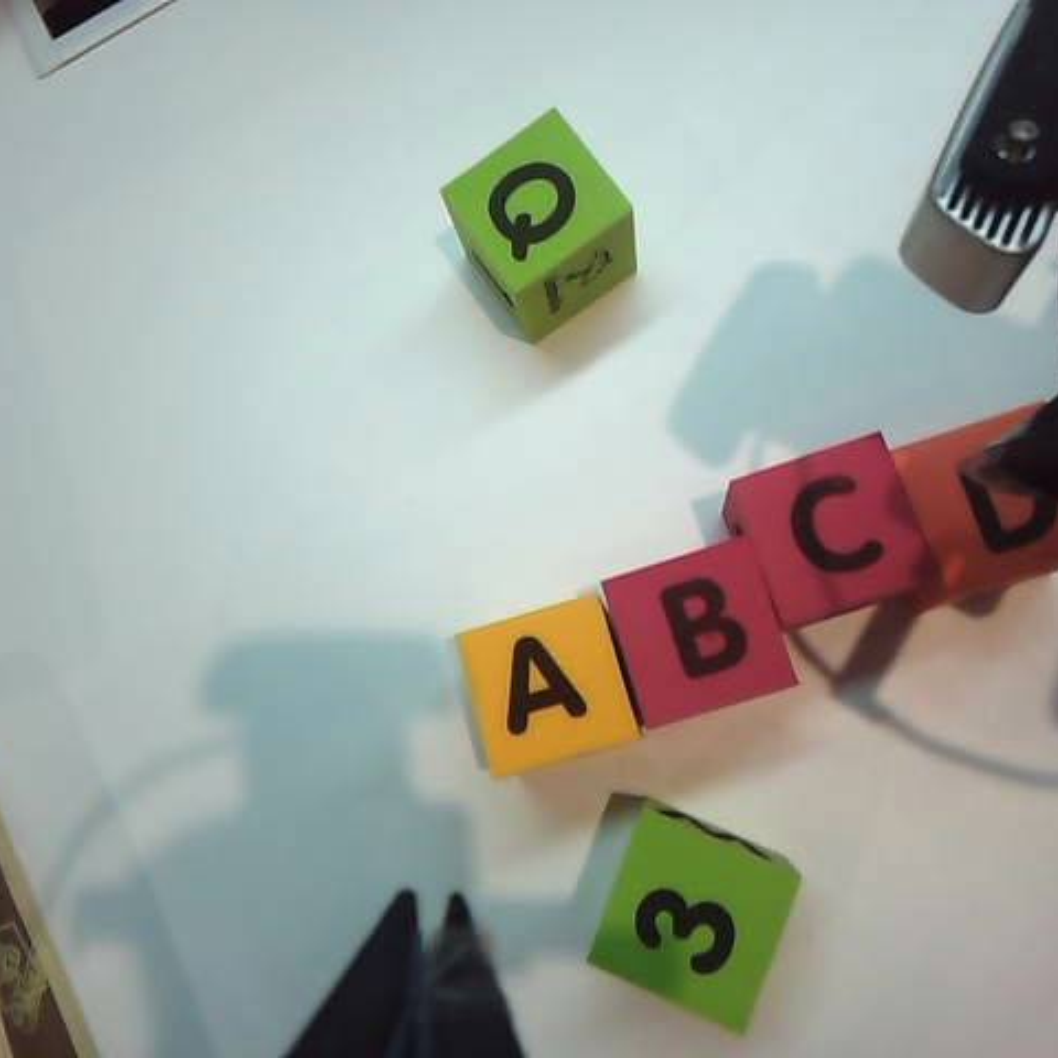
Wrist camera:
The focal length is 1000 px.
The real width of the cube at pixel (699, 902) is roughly 2.0 inches.
